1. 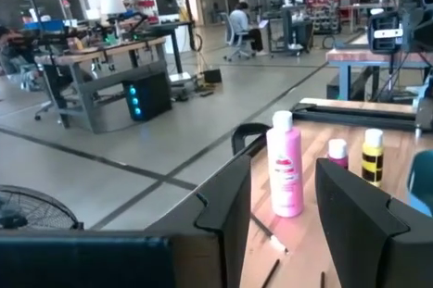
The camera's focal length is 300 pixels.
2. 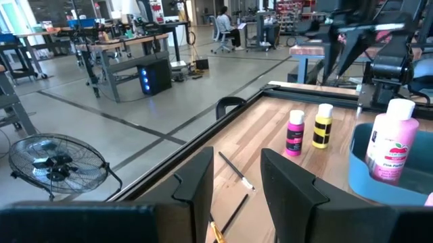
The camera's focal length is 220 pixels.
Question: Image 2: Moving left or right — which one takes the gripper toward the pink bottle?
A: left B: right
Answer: B

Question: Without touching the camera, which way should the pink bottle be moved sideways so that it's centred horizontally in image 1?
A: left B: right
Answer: A

